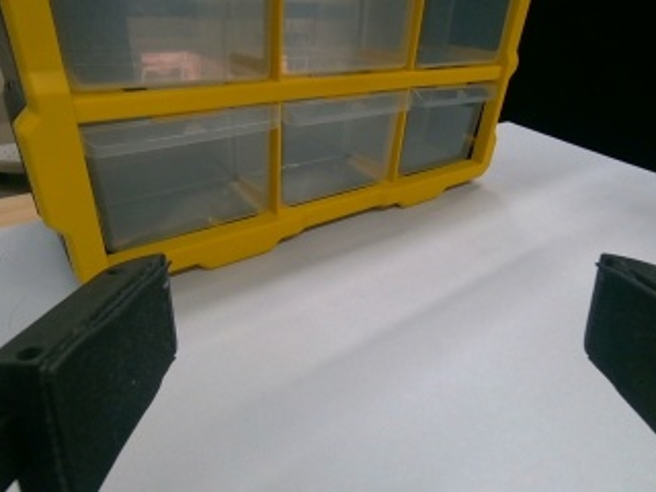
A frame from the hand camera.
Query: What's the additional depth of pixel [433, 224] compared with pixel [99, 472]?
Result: Approx. 12.6 in
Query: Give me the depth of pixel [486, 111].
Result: Approx. 17.1 in
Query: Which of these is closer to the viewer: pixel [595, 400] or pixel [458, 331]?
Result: Pixel [595, 400]
